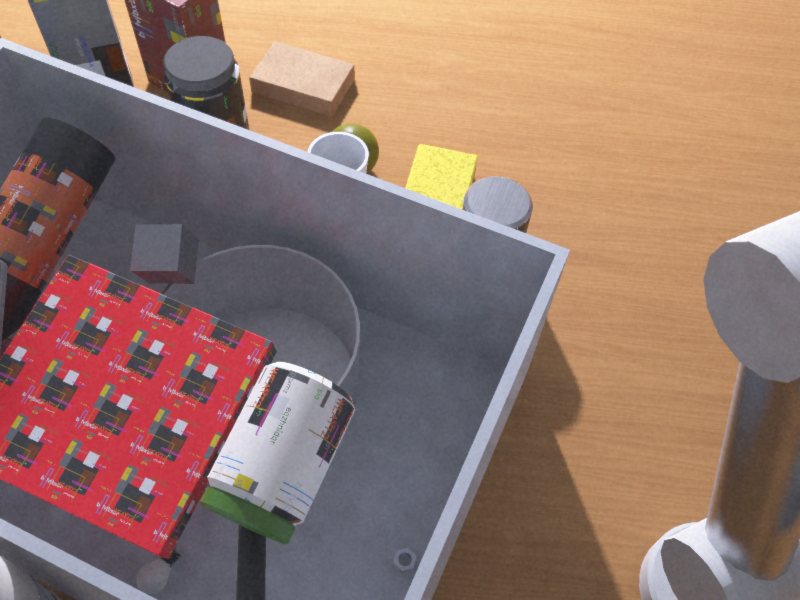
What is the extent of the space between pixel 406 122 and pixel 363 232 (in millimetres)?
332

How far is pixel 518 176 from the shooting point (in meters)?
1.032

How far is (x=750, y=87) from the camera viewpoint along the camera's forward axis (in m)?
1.134

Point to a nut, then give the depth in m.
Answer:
(409,555), 0.762 m

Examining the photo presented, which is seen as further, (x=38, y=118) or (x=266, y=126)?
(x=266, y=126)

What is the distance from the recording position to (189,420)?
681 mm

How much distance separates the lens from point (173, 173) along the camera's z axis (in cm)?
86.0

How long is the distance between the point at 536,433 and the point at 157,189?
0.488 m

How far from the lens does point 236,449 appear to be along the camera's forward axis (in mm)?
599

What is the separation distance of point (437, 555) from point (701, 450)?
403 millimetres

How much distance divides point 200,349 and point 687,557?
43.8 cm

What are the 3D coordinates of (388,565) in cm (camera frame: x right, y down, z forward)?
(-1.1, 24.8, 76.3)

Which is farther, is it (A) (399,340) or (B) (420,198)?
(A) (399,340)

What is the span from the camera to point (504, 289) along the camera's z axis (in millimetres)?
767

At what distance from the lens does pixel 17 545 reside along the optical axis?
1.806ft

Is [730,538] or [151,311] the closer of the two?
[730,538]

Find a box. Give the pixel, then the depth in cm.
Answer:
(302, 78), 107.7 cm

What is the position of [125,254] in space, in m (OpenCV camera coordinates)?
(-0.318, -0.053, 0.944)

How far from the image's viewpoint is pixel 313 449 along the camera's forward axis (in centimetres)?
60.4
